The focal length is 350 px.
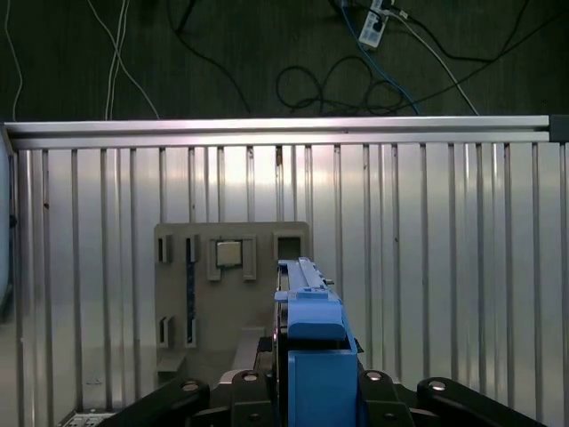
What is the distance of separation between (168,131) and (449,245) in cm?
42.0

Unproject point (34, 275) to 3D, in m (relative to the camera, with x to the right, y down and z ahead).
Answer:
(-0.340, 0.079, 0.478)

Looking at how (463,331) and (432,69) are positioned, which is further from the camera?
(432,69)

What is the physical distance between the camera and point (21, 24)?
1.320 m

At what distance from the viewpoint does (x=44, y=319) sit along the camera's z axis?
0.478m

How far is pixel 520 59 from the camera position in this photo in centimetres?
135.1

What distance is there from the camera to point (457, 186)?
19.29 inches

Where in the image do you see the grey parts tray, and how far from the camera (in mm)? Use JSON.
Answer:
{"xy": [231, 284], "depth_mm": 474}

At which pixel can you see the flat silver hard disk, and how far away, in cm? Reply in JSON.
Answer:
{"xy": [229, 254], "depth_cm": 46.7}

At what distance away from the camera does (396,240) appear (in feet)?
1.618

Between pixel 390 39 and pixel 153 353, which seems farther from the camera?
pixel 390 39

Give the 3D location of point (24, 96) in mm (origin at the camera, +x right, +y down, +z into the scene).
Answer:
(-976, -458, 1319)

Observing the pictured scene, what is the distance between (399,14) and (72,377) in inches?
58.58

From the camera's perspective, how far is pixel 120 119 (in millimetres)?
1317

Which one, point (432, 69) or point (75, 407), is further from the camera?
point (432, 69)

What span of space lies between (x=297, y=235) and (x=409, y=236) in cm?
16.1

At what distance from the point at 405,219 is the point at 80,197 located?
0.449m

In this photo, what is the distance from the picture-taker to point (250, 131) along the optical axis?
48.9cm

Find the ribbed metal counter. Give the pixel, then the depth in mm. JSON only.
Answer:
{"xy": [461, 267], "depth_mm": 490}

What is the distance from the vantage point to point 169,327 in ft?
1.508
